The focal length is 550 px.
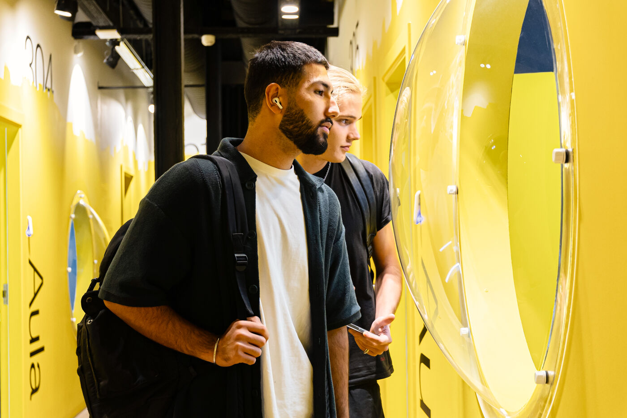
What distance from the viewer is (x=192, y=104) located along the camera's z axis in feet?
34.2

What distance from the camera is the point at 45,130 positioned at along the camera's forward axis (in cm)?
460

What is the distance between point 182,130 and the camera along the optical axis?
3.72 metres

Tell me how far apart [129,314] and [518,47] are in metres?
1.01

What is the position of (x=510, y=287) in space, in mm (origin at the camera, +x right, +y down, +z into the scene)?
(453, 181, 1262)

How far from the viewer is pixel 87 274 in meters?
5.65

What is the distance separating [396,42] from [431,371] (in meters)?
1.56

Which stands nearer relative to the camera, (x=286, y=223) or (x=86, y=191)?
(x=286, y=223)

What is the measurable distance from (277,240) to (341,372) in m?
0.43

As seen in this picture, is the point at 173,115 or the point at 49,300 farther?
the point at 49,300

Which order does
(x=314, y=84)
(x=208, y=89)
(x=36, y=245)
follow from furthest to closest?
(x=208, y=89), (x=36, y=245), (x=314, y=84)

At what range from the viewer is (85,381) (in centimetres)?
110

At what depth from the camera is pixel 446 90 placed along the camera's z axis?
130 centimetres

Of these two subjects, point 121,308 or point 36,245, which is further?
point 36,245

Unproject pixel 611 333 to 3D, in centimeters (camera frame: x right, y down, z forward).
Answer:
(44, 18, 81)

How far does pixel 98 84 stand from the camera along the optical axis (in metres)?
6.21

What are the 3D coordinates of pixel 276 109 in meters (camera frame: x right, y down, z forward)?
(-0.09, -0.24, 1.33)

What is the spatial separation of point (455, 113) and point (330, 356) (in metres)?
0.70

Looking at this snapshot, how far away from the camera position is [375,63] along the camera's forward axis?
3.46 meters

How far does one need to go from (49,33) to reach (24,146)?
4.24 feet

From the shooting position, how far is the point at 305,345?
4.23 ft

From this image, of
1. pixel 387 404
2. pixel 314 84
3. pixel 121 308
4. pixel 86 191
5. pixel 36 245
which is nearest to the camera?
pixel 121 308

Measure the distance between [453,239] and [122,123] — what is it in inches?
258
